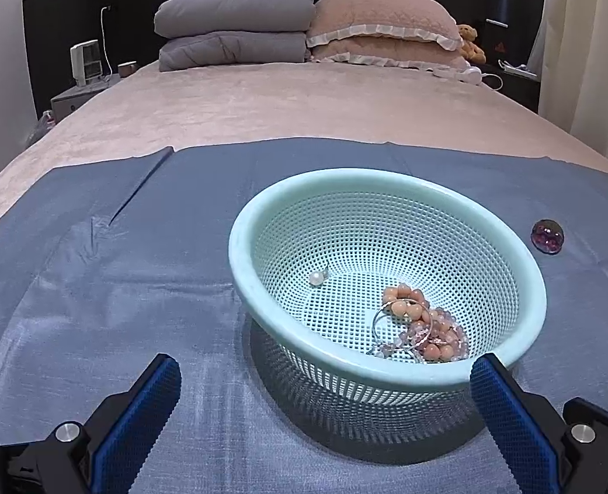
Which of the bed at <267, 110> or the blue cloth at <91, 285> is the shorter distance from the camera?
The blue cloth.
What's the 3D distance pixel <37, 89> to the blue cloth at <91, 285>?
2086 mm.
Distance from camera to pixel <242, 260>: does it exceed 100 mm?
Yes.
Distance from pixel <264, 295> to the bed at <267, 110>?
602 mm.
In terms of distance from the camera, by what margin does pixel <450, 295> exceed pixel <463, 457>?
102 mm.
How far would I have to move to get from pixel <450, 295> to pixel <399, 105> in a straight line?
613 mm.
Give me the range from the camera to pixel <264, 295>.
174 mm.
